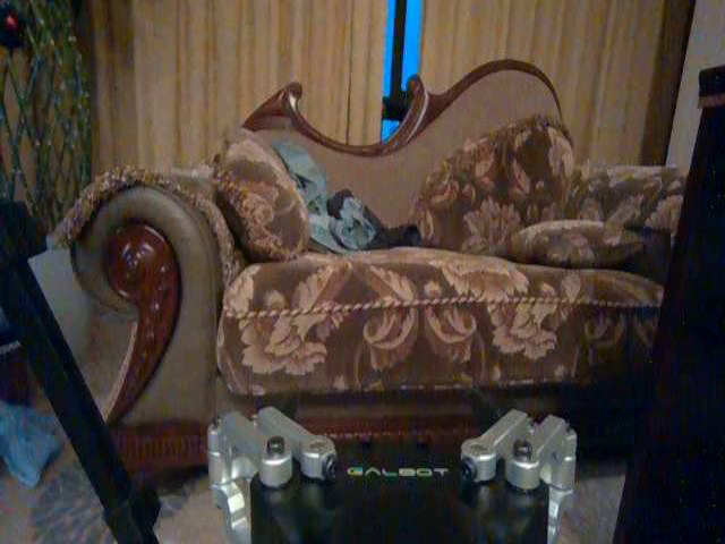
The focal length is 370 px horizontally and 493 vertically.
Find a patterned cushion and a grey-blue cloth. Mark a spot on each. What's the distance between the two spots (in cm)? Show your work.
Patterned cushion: at (504, 184), depth ≈ 156.2 cm
Grey-blue cloth: at (346, 235), depth ≈ 136.3 cm
Offset across the image ≈ 68.7 cm
Depth offset = 156.2 - 136.3 = 19.9 cm
Straight-line distance = √(offset across the image² + depth offset²) = √(68.7² + 19.9²) = 71.5 cm
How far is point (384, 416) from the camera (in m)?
1.00
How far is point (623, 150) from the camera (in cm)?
276.6
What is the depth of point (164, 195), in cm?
81.6
